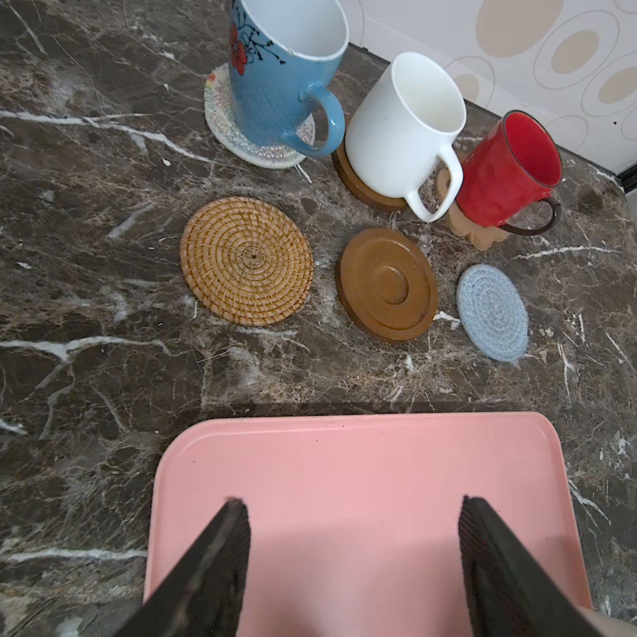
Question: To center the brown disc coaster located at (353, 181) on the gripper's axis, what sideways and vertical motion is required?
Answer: 0.004 metres right, 0.043 metres up.

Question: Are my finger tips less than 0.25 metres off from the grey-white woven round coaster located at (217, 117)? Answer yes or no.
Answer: No.

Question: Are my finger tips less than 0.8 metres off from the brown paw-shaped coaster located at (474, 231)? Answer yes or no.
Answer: Yes.

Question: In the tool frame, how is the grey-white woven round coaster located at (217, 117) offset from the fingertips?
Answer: 0.116 metres left, 0.096 metres up, 0.296 metres forward.

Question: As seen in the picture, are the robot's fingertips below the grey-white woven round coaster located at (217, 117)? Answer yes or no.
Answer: Yes.

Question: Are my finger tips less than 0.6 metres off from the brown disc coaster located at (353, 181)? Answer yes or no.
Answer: Yes.

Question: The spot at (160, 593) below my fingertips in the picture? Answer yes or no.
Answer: Yes.

